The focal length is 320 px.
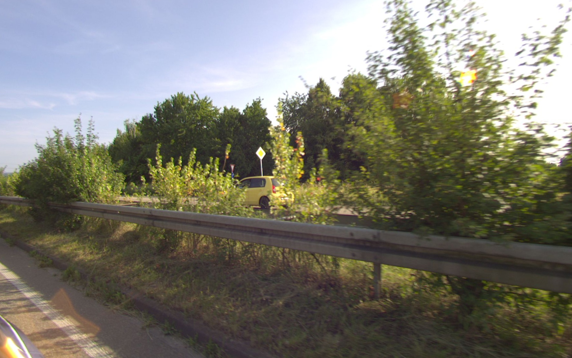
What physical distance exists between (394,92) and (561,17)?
3.41 feet

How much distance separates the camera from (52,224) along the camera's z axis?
31.0ft

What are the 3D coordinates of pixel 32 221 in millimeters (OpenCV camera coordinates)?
(-8330, 1373, 10243)

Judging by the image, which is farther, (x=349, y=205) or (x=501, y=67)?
(x=349, y=205)

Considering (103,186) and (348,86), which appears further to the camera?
(103,186)

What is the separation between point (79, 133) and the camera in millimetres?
8377

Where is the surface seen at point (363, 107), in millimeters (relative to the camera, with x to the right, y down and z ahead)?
(699, -623, 2920)

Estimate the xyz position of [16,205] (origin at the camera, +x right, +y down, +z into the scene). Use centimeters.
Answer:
(-1005, 95, 1159)

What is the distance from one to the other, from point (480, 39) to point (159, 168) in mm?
4989

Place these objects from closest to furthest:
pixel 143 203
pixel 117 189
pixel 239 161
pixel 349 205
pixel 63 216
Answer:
pixel 349 205 < pixel 143 203 < pixel 63 216 < pixel 117 189 < pixel 239 161

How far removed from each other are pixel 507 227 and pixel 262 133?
3756cm

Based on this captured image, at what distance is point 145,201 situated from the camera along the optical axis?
6450 mm

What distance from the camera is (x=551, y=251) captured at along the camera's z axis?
2121 mm

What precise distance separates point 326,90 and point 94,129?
326 inches

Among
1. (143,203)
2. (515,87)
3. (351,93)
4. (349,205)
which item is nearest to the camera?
(515,87)

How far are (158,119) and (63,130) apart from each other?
35.9 meters

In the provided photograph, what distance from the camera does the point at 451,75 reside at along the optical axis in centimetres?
263

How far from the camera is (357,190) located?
3.42 meters

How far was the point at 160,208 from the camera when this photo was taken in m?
6.29

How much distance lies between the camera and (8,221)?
36.3ft

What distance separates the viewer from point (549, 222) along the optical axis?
7.56 ft

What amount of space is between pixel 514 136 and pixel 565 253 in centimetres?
77

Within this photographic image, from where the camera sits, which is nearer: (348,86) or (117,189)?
(348,86)
